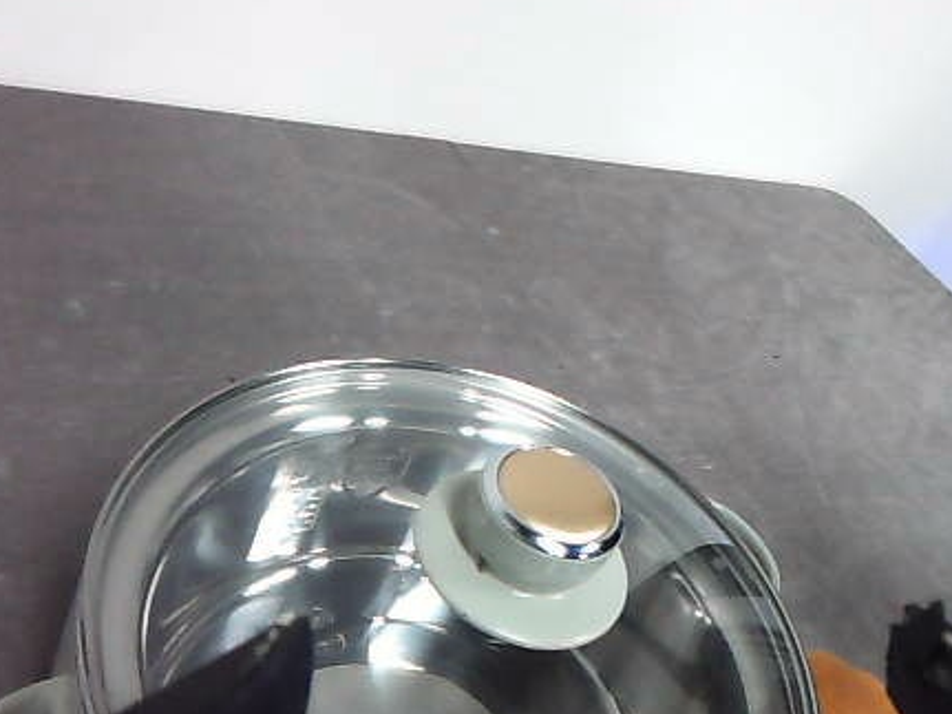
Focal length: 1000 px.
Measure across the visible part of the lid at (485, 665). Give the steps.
Real size: about 23.8 cm
Opposite edges: (80, 668), (805, 663)
Apparent size = sqrt((805 - 80)^2 + (668 - 663)^2) = 725 px
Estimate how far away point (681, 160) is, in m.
1.00
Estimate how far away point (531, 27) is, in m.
0.81
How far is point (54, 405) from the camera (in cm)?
48.7
